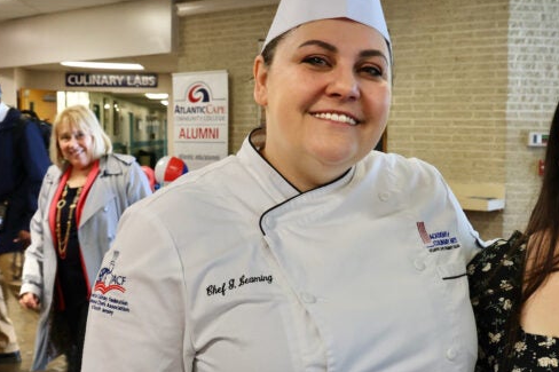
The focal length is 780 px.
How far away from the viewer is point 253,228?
1320mm

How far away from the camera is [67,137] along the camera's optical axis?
11.2 ft

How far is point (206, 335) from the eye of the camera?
1231 mm

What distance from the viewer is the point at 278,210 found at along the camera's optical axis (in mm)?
1330

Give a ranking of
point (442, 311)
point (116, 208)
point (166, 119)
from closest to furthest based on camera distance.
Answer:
point (442, 311) → point (116, 208) → point (166, 119)

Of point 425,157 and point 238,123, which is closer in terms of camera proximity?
point 425,157

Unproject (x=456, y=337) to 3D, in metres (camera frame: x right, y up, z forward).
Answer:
(0.31, -0.27, 1.35)

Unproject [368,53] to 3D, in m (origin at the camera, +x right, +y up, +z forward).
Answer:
(0.16, 0.23, 1.37)

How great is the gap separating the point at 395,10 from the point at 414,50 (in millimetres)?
504

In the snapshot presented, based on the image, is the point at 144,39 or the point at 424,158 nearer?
the point at 424,158

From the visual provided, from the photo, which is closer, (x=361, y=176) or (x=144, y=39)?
(x=361, y=176)

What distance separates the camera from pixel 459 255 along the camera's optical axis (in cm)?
150

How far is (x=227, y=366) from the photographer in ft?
4.02

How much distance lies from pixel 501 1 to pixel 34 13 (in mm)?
7625

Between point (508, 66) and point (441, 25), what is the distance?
0.91 m

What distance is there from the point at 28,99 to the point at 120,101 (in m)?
1.56

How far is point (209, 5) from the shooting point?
10350mm

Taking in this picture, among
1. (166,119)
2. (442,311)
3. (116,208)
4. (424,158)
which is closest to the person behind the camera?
(442,311)

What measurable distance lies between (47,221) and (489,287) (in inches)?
91.5

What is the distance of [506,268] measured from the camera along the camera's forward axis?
1.52 metres

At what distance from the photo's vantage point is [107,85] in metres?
11.8

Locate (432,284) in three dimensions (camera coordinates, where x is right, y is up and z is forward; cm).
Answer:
(28, -18, 138)

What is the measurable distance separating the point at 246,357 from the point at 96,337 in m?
0.25
